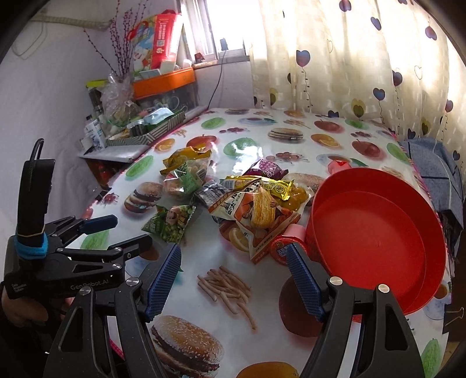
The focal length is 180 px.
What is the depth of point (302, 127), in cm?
46.4
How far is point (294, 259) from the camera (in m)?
0.103
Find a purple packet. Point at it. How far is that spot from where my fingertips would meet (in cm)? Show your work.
Where the fingertips would meet: at (234, 246), depth ≈ 12.9 cm
Purple packet: at (264, 168), depth ≈ 28.3 cm
Forward = object depth − fingertip depth = 28.3 − 12.9 = 15.4 cm
Right of the fingertips ≈ 5.0 cm
Down from the fingertips ≈ -8.3 cm
Straight-line distance = √(forward² + right² + down²) = √(15.4² + 5.0² + (-8.3)²) = 18.2 cm
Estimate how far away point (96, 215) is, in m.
0.318
